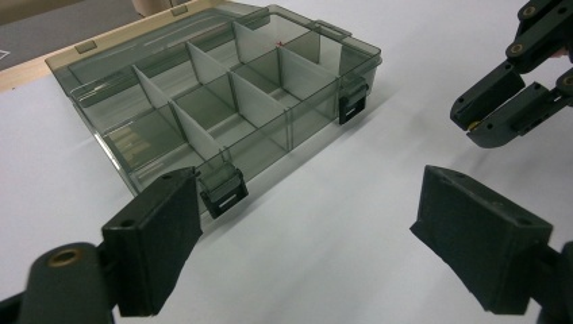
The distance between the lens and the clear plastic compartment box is 222 mm.
